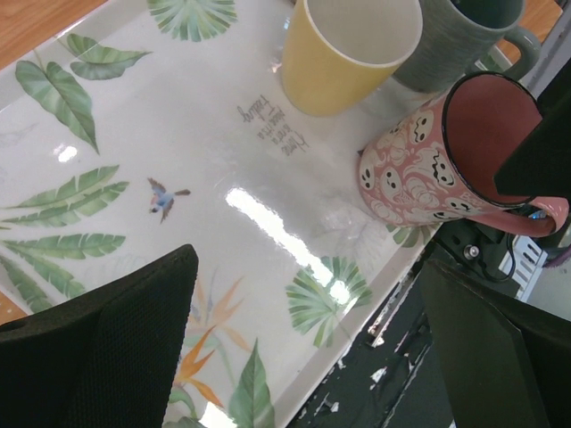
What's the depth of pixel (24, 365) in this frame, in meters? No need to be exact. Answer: Roughly 0.06 m from the viewpoint.
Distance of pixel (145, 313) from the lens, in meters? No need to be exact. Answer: 0.11 m.
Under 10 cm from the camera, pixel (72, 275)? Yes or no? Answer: No
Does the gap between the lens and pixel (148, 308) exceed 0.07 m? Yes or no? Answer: Yes
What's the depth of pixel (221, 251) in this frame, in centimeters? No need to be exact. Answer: Estimated at 29 cm.
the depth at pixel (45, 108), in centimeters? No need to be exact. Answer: Approximately 28 cm.
